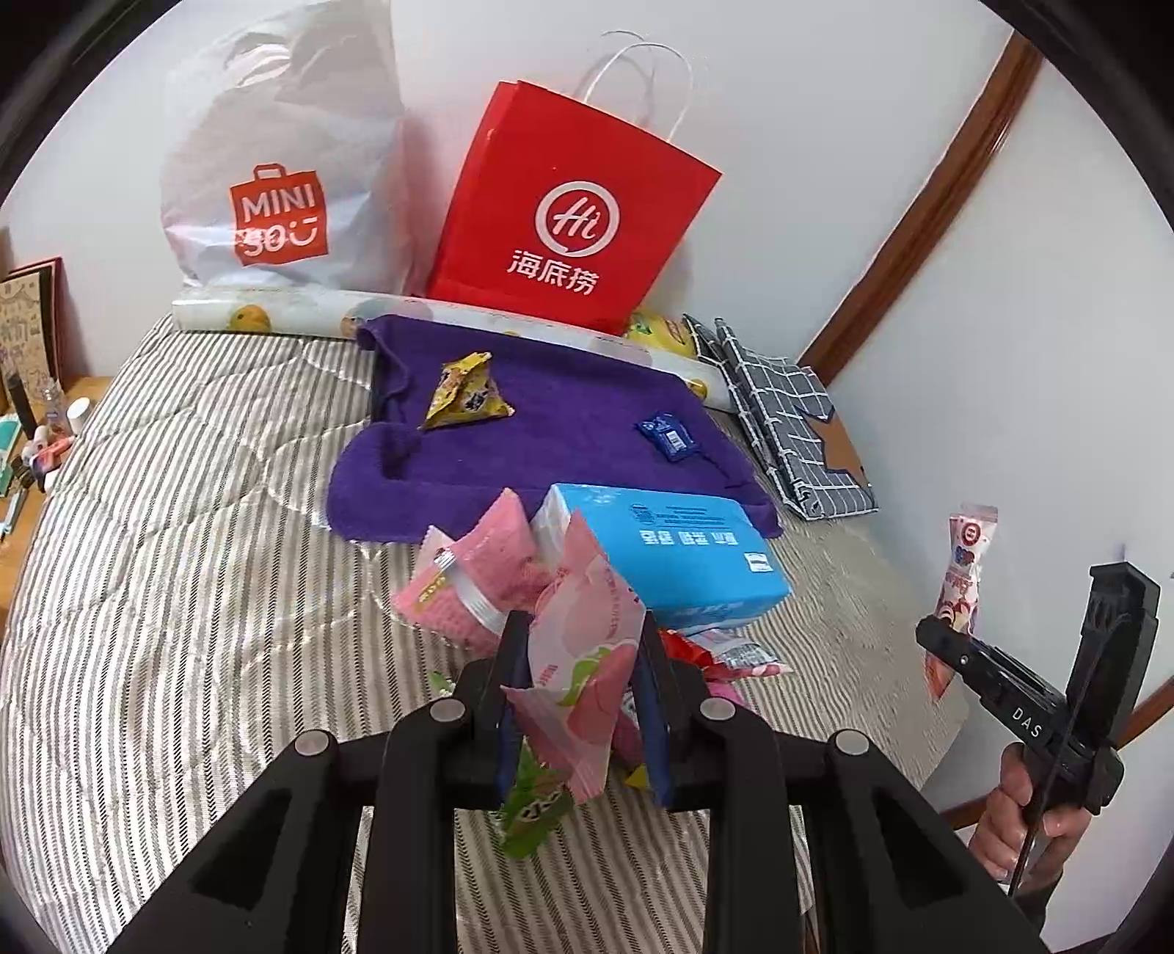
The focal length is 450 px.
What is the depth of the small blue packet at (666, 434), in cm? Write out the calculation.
Physical span ≈ 5.1 cm
Edge pixels: (651, 418), (688, 456)
Apparent span = √((688 - 651)² + (456 - 418)²) = 53 px
Depth = focal length · physical span / apparent span = 450 · 5.1 / 53 = 43.3 cm
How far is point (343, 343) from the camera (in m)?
0.348
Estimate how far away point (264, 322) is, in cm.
29.3
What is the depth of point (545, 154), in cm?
31.8
